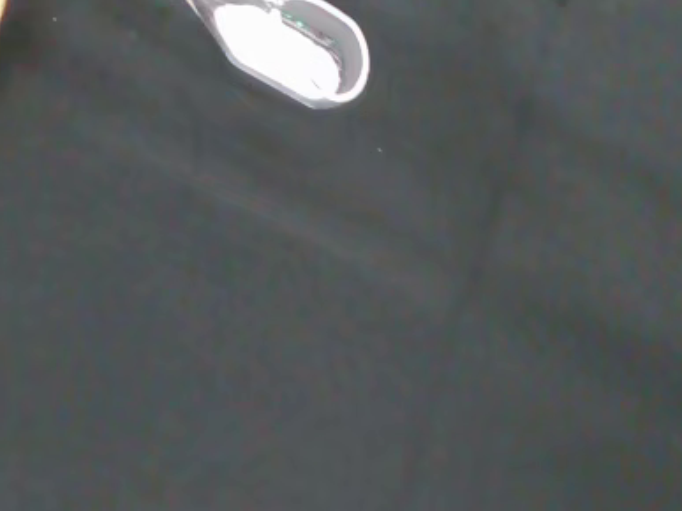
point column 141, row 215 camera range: 36.8 centimetres
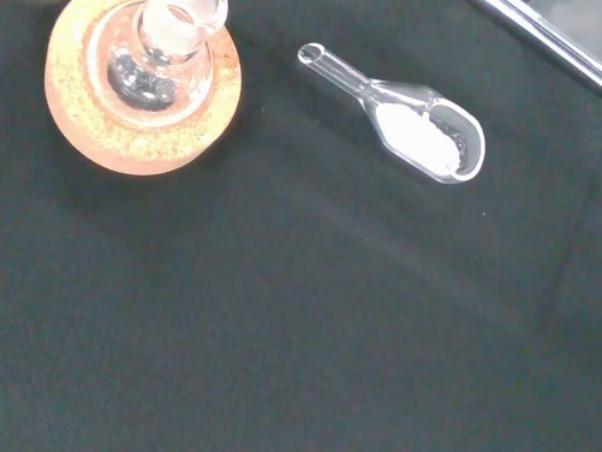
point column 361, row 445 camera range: 34.2 centimetres
